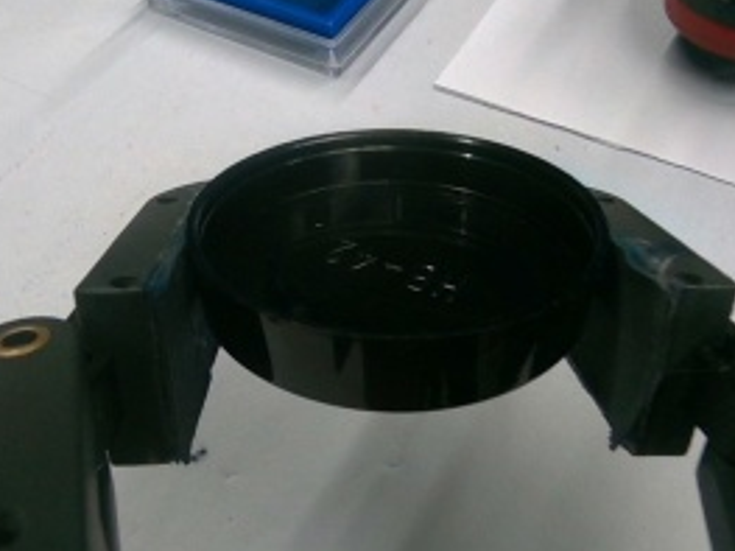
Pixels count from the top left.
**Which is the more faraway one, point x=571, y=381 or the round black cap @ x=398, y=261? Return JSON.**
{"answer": "point x=571, y=381"}

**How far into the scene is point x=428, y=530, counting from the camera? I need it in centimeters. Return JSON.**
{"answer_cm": 12.7}

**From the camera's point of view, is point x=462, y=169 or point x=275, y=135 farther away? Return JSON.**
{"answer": "point x=275, y=135"}

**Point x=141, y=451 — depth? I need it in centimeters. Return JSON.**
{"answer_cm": 7.3}

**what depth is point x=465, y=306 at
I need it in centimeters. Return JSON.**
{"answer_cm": 8.7}

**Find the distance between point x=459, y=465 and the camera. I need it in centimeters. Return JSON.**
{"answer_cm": 13.3}

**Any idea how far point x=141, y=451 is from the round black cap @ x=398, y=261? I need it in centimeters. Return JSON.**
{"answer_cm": 4.4}

